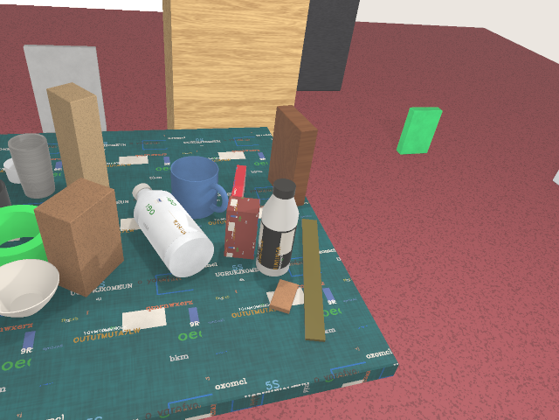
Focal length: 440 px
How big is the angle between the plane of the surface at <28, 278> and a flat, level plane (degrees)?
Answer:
54
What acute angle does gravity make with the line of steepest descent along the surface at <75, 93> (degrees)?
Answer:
90
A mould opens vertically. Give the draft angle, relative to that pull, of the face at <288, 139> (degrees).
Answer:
0
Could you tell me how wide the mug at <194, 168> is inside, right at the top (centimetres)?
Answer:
7
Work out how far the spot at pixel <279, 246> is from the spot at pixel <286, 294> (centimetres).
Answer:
7
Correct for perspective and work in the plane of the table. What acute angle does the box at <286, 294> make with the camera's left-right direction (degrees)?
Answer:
74
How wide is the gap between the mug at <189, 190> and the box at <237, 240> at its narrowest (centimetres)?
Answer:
4
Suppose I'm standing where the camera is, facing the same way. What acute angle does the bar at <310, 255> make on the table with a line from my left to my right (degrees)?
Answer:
89
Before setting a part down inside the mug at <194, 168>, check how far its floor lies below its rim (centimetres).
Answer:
7
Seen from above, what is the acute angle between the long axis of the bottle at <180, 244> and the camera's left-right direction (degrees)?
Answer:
54
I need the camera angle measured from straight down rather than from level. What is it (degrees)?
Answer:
53
